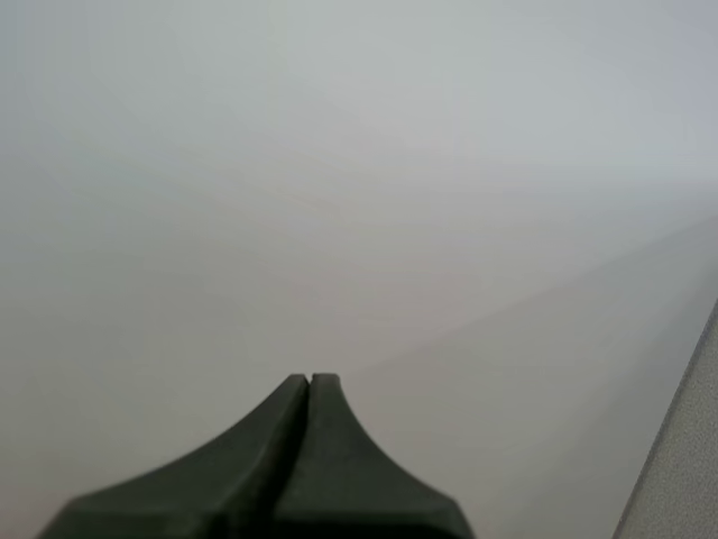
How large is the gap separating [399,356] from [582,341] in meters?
0.20

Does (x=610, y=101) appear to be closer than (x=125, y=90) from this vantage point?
No

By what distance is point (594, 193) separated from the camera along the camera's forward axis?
41.9cm

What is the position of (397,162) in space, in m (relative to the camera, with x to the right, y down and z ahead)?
(0.033, -0.102, 0.398)

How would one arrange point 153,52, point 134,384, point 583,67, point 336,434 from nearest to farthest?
point 336,434 < point 153,52 < point 583,67 < point 134,384

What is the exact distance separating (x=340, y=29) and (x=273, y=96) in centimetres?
8.0

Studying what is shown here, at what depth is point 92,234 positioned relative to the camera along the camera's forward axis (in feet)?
1.29

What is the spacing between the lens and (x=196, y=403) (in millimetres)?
443

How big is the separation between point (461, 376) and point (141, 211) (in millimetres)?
351

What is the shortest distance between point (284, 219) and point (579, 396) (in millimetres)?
366

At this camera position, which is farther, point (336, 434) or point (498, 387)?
point (498, 387)

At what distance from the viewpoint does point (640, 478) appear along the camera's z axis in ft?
1.65

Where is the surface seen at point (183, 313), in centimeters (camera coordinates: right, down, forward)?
(-17.2, 3.9, 41.8)

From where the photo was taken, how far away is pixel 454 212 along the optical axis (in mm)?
414

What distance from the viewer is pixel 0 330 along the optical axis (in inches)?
16.19

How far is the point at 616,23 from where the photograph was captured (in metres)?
0.38

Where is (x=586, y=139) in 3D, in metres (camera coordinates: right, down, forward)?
(0.211, -0.126, 0.406)

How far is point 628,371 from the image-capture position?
468mm

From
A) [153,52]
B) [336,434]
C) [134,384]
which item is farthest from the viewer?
[134,384]

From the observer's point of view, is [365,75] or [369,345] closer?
[365,75]

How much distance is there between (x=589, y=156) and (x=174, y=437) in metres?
0.50

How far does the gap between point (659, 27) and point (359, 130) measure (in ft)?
0.93

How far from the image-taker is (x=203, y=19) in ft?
1.17
